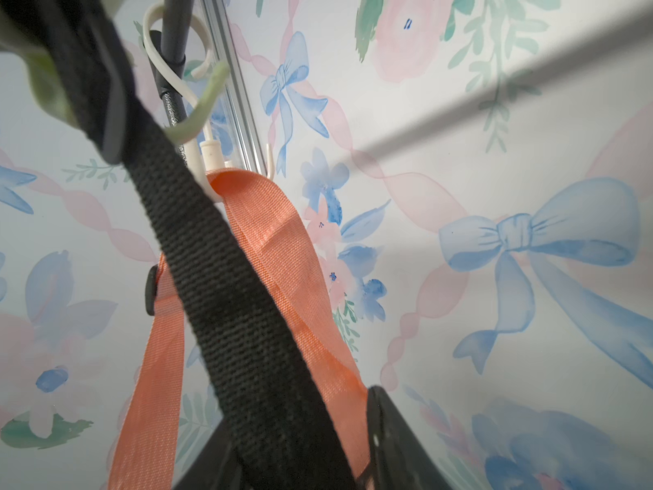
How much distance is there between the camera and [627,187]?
19.6 cm

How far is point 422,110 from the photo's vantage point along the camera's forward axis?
292 mm

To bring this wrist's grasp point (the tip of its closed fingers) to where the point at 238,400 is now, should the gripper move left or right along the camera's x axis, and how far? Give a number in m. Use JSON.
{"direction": "left", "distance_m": 0.018}

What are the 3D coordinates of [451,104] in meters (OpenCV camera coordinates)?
(0.120, -0.127, 0.270)

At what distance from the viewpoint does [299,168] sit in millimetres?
463

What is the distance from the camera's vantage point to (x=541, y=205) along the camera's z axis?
23.3cm

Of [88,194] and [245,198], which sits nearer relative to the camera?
[245,198]

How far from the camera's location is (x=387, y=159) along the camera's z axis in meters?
0.335

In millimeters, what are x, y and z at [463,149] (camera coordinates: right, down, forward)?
(132, -86, 270)

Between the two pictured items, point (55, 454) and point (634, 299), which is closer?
point (634, 299)

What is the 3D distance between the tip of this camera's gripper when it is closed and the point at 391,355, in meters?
0.331

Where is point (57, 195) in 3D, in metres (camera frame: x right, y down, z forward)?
(-0.372, -0.063, 0.365)

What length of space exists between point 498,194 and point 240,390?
270 mm

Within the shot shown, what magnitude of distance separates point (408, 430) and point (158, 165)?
0.090 m

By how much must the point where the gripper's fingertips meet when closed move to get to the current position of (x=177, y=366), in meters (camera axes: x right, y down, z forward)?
(-0.099, 0.027, 0.089)

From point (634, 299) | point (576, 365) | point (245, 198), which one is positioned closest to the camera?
point (245, 198)

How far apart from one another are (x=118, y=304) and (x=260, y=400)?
450mm

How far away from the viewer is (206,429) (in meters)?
0.460

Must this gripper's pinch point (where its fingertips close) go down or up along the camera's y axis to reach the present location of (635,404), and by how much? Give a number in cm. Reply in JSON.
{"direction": "down", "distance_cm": 6.2}

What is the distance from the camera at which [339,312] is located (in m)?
0.465

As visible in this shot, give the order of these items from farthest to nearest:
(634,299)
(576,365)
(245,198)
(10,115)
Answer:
(10,115)
(576,365)
(634,299)
(245,198)

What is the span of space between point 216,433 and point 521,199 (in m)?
0.274

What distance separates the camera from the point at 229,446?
0.216 feet

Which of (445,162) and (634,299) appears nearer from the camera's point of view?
(634,299)

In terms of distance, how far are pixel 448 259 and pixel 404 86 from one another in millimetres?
182

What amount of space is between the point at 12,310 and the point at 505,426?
594 mm

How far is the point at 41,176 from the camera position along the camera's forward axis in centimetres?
35.6
